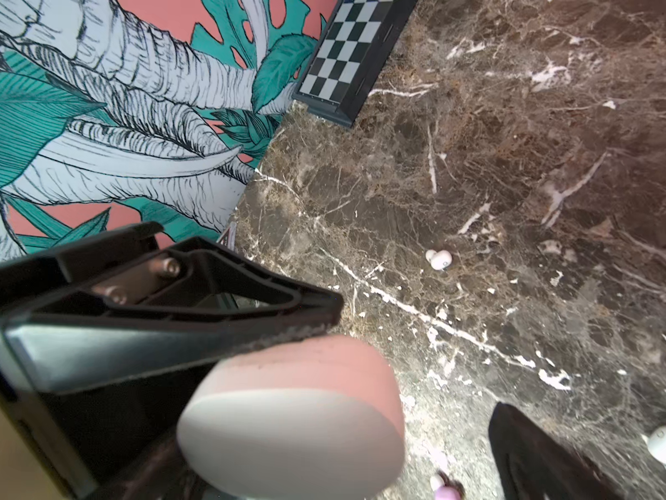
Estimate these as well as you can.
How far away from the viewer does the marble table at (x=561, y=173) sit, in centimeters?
23.7
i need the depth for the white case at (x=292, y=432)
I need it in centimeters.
6.7
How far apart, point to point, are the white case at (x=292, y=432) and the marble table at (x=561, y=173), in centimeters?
29.1
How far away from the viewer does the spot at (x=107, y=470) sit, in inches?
3.5
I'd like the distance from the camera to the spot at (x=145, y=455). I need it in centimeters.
7.1
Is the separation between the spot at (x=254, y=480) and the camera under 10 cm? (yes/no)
yes
